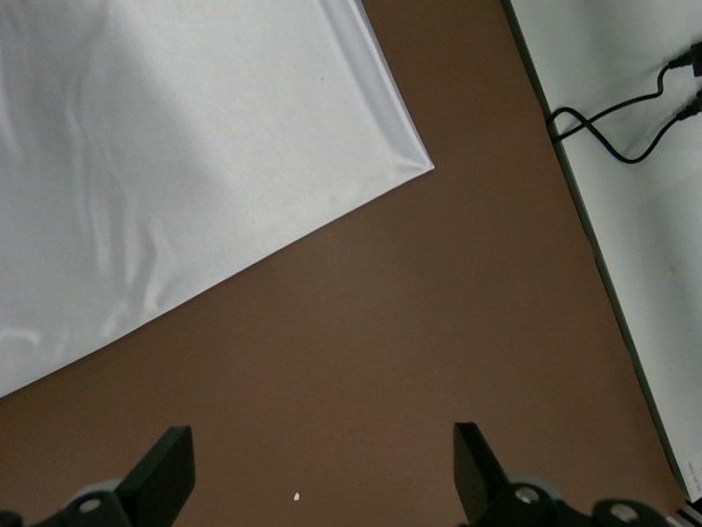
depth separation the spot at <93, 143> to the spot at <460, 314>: 0.125 meters
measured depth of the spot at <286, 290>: 0.535 meters
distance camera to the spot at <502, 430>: 0.631 meters
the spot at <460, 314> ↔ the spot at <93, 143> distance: 0.477 meters
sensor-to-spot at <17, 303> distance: 0.472 meters
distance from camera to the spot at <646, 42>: 0.587 meters
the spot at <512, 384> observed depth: 0.624 meters
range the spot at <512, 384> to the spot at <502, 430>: 0.070 meters
